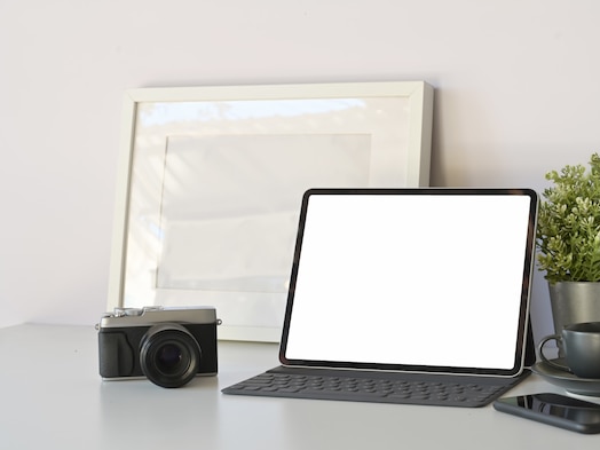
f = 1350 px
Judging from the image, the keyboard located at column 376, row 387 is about 0.32 m long.
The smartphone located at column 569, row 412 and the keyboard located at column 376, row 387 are 0.23 m apart.
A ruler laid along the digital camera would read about 0.12 m.
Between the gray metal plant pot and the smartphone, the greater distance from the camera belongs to the gray metal plant pot.
